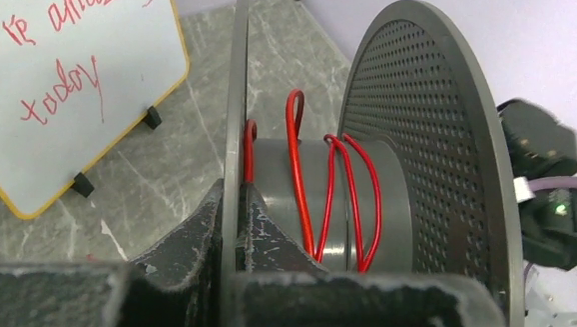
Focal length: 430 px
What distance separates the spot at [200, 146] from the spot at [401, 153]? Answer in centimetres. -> Estimated: 55.3 centimetres.
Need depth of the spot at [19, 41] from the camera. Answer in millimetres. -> Roughly 427 millimetres.
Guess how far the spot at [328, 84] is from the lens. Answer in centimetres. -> 88.9 centimetres from the camera.
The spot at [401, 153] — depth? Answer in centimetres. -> Close to 16.5 centimetres.
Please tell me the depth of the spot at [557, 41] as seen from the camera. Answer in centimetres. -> I'd estimate 71.2 centimetres.
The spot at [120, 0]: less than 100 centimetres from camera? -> yes
